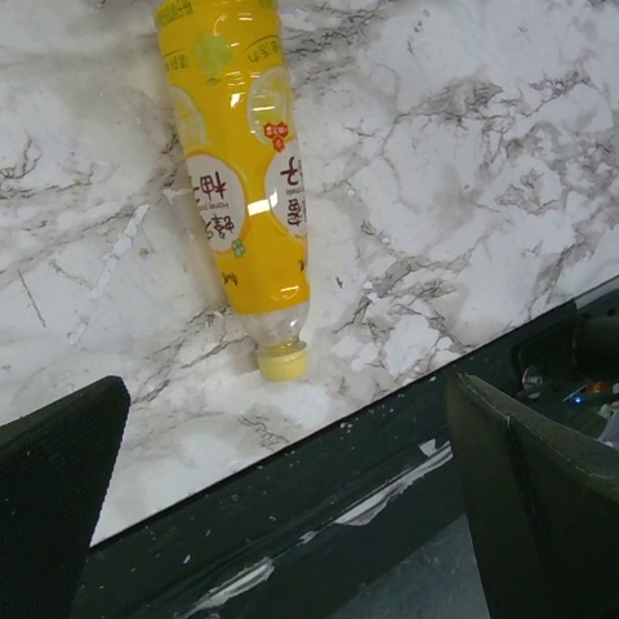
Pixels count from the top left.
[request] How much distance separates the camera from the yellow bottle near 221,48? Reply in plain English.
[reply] About 275 millimetres.
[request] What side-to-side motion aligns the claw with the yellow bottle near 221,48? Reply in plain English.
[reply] Something like 36 millimetres to the left.
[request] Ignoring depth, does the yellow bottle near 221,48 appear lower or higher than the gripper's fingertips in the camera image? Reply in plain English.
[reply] In the camera image, the yellow bottle near 221,48 appears higher than the gripper's fingertips.
